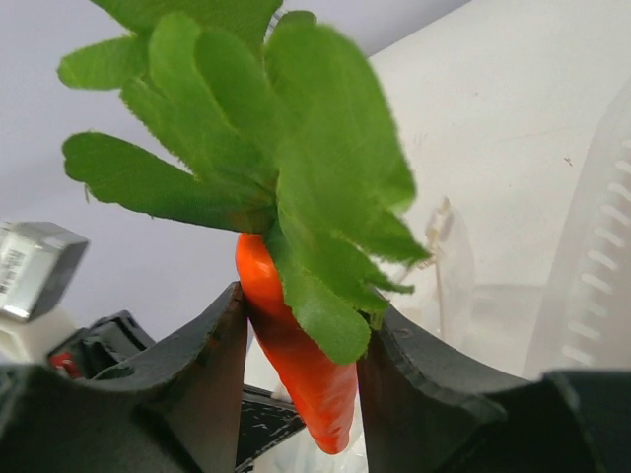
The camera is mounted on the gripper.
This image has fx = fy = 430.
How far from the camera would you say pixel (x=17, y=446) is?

3.1 cm.

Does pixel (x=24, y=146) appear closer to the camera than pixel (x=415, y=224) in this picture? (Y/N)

N.

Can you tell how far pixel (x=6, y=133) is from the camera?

61.6 cm.

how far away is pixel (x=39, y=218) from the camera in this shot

64.5 cm.

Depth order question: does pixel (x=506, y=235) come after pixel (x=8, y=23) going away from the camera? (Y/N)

N.

